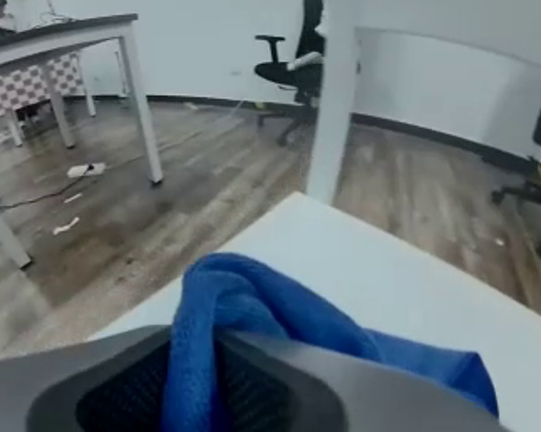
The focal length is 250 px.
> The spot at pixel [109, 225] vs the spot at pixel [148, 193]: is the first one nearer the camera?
yes
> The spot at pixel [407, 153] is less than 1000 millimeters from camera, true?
no
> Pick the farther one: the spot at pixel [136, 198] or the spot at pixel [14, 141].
the spot at pixel [14, 141]
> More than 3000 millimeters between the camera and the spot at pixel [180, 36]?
no
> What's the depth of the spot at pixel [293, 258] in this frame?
243 millimeters
